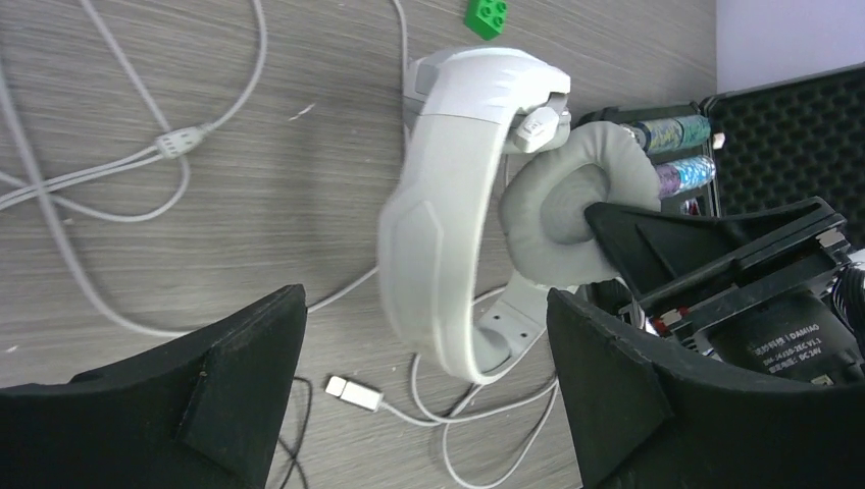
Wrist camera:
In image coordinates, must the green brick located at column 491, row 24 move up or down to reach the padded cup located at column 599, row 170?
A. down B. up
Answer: A
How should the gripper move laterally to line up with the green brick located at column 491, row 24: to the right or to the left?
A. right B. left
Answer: A
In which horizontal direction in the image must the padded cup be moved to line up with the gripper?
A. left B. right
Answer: A
